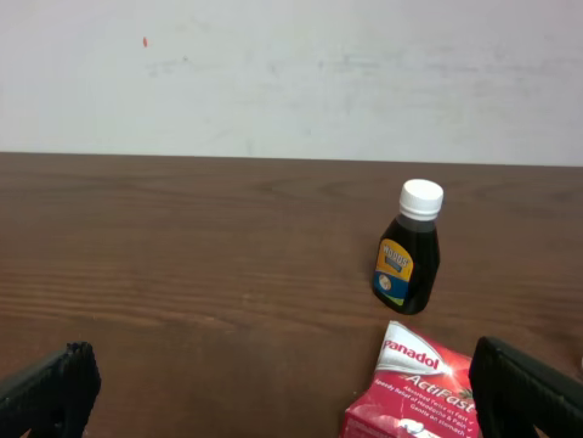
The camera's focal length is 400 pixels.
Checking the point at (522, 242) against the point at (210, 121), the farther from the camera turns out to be the point at (210, 121).
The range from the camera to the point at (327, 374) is 28.6 centimetres.
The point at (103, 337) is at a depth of 30.6 centimetres.
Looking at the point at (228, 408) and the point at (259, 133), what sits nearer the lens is the point at (228, 408).
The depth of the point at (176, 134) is 59.6 centimetres.
